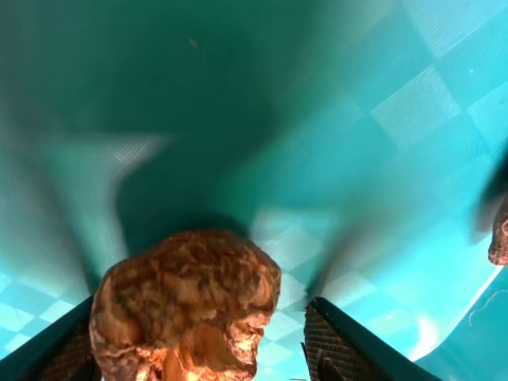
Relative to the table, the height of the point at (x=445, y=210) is 0 millimetres.
